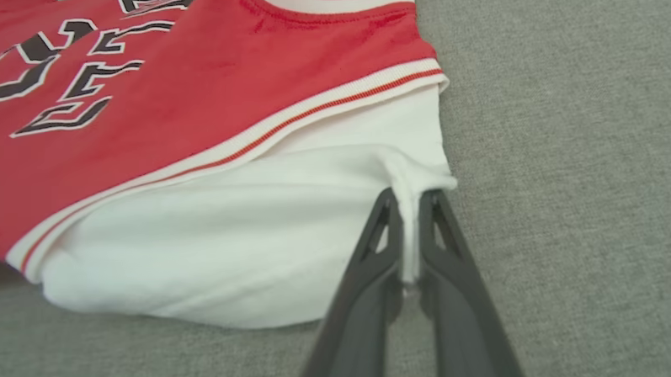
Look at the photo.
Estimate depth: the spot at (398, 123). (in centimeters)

15.7

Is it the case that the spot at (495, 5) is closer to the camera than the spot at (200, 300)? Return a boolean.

false

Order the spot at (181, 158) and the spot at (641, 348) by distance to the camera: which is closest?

spot at (641, 348)

